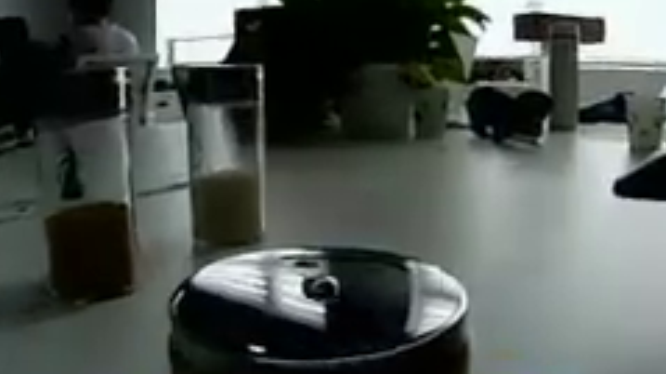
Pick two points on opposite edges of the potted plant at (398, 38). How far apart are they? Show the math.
Actual span ≈ 34.1 cm
Edge pixels: (295, 47), (473, 33)
Apparent span = √((473 − 295)² + (47 − 33)²) = 179 px
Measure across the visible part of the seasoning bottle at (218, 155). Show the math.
Actual span ≈ 4.9 cm
Edge pixels: (191, 158), (263, 151)
Apparent span = √((263 − 191)² + (158 − 151)²) = 72 px
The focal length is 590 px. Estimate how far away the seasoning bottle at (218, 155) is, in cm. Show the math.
Distance = focal length × actual span / apparent span = 590 × 4.9 / 72 = 40.2 cm
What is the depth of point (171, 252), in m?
0.383
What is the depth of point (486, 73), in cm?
201.5
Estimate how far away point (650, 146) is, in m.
0.807
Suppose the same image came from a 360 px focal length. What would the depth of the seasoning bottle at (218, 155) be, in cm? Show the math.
Distance = focal length × actual span / apparent span = 360 × 4.9 / 72 = 24.5 cm
